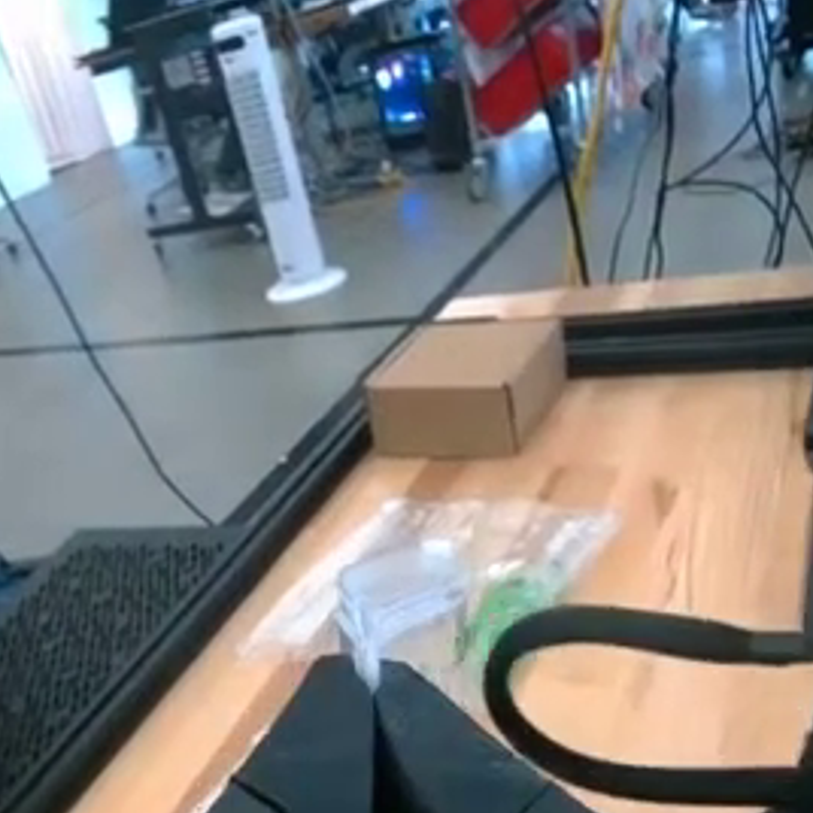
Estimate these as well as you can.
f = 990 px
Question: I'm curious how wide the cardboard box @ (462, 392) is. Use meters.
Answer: Something like 0.131 m.

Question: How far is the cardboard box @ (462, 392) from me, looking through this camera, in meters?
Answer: The depth is 0.634 m.

